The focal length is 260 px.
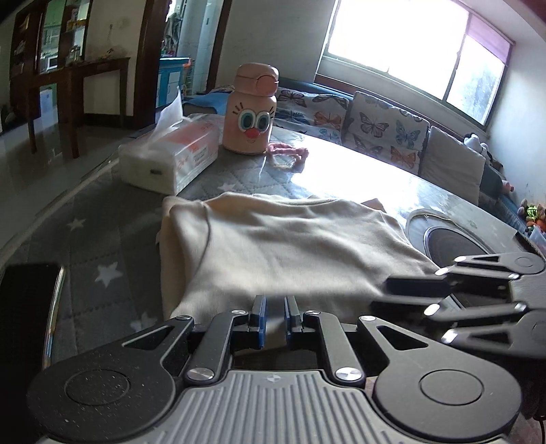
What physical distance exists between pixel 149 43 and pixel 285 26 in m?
1.287

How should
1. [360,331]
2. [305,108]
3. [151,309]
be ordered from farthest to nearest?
[305,108] > [151,309] > [360,331]

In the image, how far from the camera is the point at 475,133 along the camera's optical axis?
2015 mm

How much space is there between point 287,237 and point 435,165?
1.893m

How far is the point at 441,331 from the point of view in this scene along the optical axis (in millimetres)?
121

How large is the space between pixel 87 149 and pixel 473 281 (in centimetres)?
257.3

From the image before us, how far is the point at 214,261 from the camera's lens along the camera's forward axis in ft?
0.599

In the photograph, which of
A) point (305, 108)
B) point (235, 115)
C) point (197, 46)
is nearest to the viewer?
point (235, 115)

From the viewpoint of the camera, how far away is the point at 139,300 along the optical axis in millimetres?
169

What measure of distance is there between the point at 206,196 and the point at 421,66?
9.477 ft

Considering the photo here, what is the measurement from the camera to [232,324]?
0.096 meters

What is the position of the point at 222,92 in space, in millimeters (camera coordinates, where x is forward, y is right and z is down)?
(1415, -341, -951)

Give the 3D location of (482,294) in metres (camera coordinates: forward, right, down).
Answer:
(0.139, 0.154, 0.041)

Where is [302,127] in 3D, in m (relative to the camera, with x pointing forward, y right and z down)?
(1.505, 0.170, -0.717)

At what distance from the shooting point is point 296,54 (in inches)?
60.93

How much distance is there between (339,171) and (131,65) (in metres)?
2.478

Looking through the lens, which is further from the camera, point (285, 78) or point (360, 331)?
point (285, 78)

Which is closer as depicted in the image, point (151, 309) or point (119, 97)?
point (151, 309)

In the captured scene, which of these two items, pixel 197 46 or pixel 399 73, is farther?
pixel 197 46

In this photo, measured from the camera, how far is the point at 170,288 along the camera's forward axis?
0.175m

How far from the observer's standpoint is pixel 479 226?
455mm

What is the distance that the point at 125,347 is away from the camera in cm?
6.3

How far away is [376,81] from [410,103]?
1.356ft
